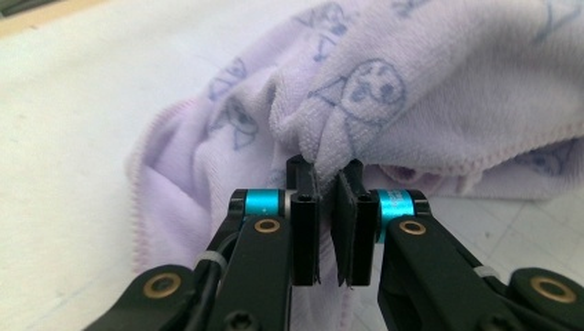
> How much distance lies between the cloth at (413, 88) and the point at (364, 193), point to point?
roughly 3.6 cm
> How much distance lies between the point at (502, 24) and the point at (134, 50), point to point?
roughly 21.1 cm
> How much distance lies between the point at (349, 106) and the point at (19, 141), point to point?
roughly 17.6 cm
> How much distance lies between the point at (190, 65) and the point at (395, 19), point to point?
roughly 14.5 cm
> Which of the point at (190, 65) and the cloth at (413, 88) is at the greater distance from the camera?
It's the point at (190, 65).
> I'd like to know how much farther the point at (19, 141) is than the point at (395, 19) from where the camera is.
Around 6.6 cm, I think.
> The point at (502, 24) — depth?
Maybe 8.8 cm.
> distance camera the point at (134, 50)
Somewhere near 20.6 cm.
